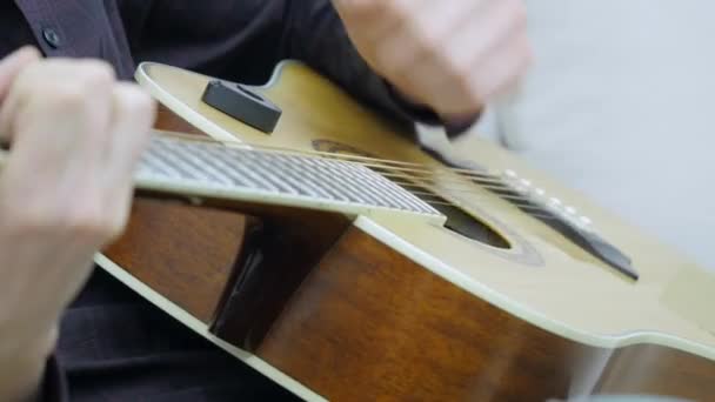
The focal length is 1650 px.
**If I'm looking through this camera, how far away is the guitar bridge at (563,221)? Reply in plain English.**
About 1.33 m.

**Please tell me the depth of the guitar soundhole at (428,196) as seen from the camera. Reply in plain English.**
Estimated at 1.19 m.

